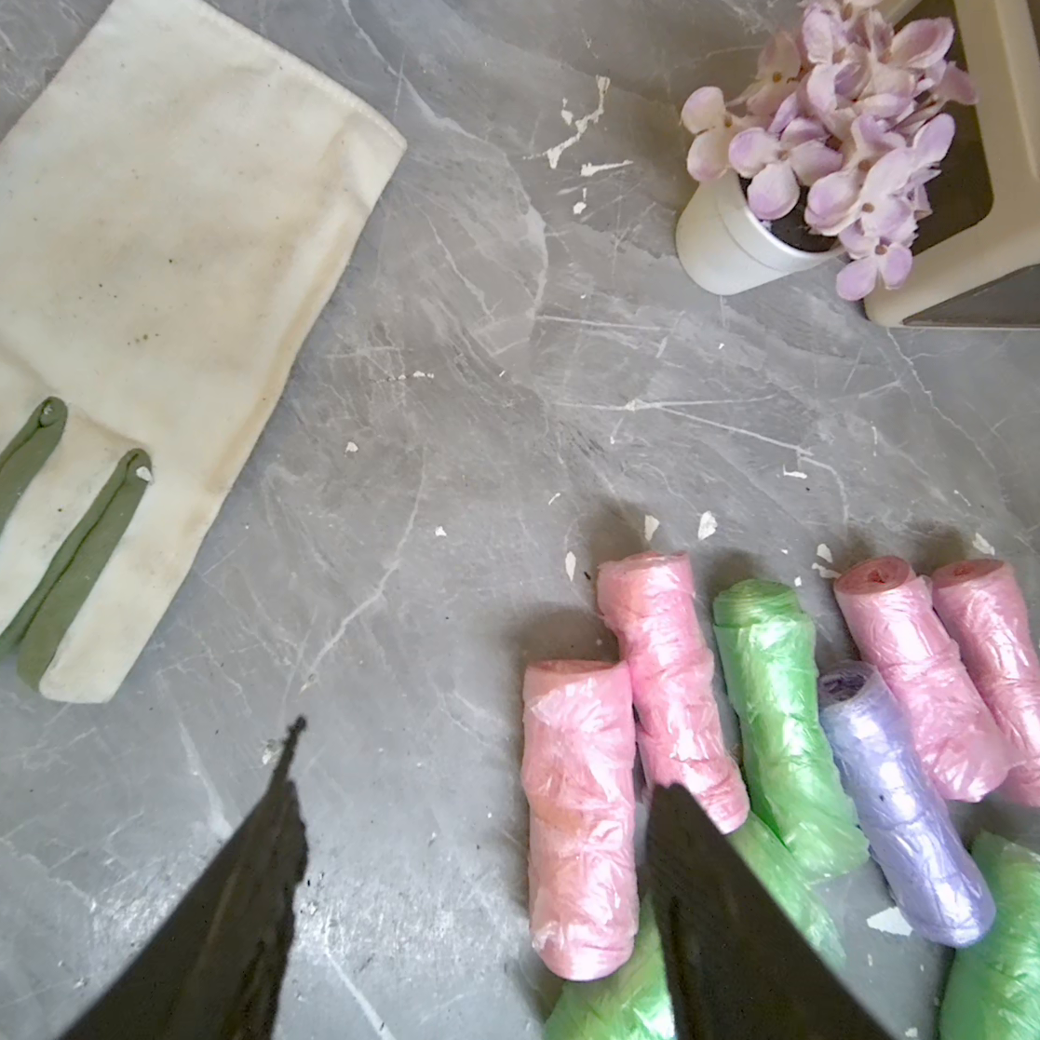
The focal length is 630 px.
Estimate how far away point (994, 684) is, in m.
0.288
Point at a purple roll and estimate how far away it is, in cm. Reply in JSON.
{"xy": [919, 852], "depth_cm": 26.4}
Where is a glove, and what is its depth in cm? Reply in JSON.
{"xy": [12, 438], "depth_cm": 22.1}
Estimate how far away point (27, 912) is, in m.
0.212
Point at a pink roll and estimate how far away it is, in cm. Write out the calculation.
Position in the image: (645, 596)
Endpoints: (636, 705), (713, 686)
Size in pixels = sqrt((713 - 636)^2 + (705 - 686)^2) = 79 px
Actual size: about 3.1 cm
Distance = focal length * actual size / size in pixels = 630 * 3.1 / 79 = 24.7 cm
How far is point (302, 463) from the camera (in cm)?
25.5
